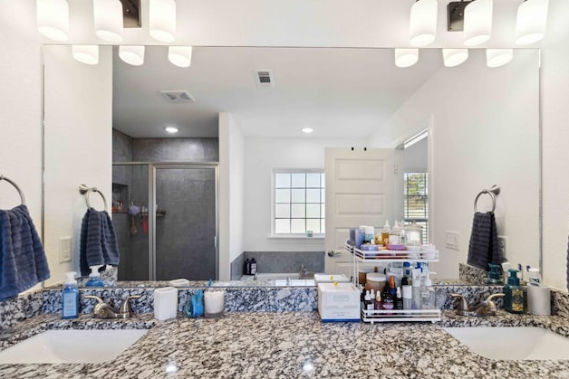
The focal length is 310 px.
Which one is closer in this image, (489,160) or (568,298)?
(568,298)

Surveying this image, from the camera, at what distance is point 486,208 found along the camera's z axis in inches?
55.6

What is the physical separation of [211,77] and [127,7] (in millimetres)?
434

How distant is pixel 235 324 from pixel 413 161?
3.44 ft

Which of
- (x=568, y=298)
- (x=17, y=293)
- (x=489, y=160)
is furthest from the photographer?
(x=489, y=160)

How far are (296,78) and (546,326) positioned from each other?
1.43m

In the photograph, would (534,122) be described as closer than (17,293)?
No

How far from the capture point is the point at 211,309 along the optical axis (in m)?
1.26

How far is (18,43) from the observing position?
3.92 ft

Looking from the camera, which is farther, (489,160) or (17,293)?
(489,160)

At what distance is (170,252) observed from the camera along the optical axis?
55.0 inches

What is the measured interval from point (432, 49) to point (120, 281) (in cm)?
175

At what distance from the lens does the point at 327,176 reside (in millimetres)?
1427

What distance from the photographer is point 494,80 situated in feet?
4.66

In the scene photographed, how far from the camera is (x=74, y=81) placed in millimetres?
1379

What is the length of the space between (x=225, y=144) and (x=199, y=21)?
1.80 ft

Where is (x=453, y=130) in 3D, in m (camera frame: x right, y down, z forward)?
(0.79, -0.28, 1.46)

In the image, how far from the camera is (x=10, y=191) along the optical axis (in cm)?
113

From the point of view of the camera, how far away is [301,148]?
143 centimetres

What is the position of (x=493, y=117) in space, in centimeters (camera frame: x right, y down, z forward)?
(95, -33, 142)

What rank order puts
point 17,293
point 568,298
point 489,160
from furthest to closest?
point 489,160 → point 568,298 → point 17,293

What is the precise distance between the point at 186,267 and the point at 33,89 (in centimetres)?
96

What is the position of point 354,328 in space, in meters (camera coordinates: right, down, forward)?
(0.26, 0.51, 1.14)
